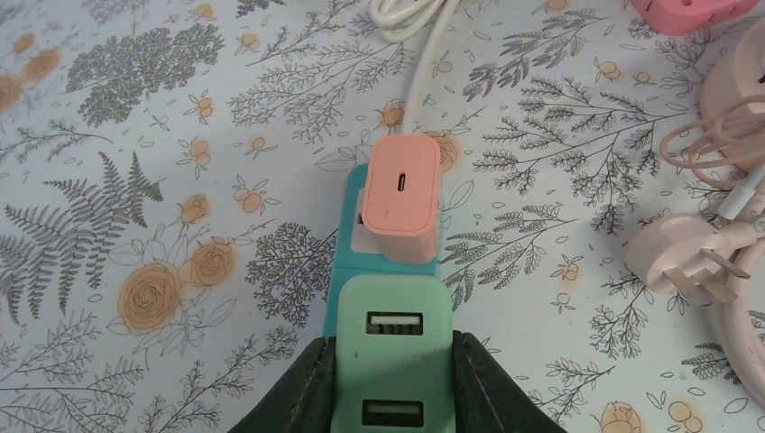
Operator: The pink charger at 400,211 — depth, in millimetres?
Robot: 145 mm
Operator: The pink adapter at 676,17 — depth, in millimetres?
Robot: 227 mm
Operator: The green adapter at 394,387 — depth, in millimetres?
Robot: 81 mm
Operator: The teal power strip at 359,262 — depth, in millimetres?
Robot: 183 mm
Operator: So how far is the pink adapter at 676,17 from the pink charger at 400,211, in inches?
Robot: 8.6 in
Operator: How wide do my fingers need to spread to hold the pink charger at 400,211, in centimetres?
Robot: 2.7 cm
